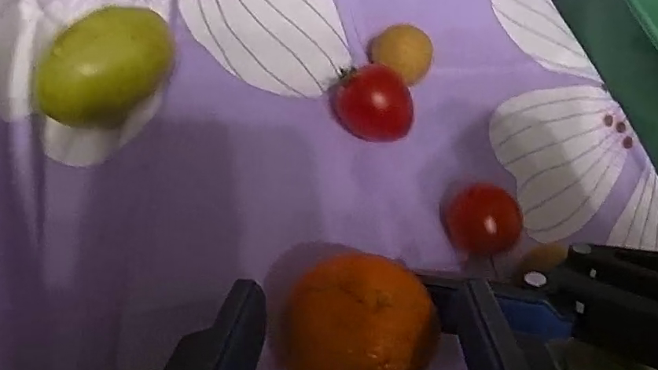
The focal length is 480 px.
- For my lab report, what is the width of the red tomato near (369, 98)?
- 29 mm
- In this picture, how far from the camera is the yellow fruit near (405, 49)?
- 196 mm
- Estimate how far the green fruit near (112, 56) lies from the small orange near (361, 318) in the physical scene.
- 98 mm
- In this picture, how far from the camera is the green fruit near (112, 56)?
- 120 mm
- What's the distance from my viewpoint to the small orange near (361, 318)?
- 112 mm
